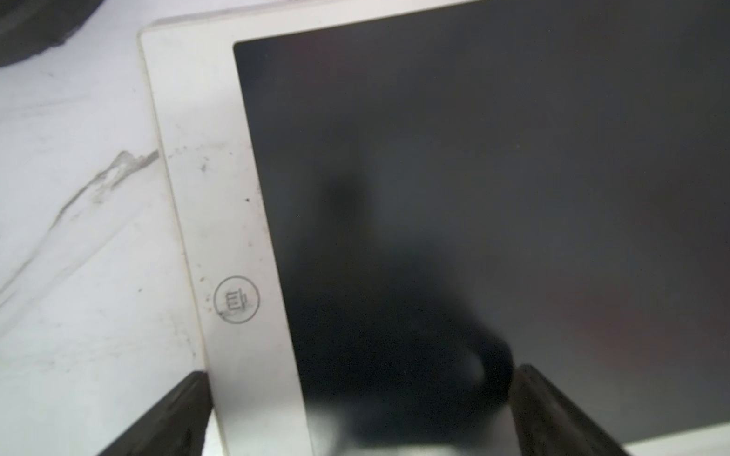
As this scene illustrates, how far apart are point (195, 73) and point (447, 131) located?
0.255 feet

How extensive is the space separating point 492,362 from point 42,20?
159mm

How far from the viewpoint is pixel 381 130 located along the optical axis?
3.74 inches

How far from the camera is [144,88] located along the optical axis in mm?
90

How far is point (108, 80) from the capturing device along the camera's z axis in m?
0.089

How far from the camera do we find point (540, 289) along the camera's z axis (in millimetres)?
102

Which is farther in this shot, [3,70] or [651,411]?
[651,411]

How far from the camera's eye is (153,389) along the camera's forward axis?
0.096m

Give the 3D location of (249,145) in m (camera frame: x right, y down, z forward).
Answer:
(-0.035, -0.023, 0.093)

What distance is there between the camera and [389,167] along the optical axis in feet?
0.314

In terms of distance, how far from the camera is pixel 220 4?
0.294 ft

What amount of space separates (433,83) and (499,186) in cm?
3.6

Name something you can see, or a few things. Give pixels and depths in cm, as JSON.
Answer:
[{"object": "white-framed tablet", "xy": [229, 191], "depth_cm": 9.3}]

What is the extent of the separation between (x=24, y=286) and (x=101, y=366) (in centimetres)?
3.2

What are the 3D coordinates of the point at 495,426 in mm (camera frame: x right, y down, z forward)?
(42, 60, 104)

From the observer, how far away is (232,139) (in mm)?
92
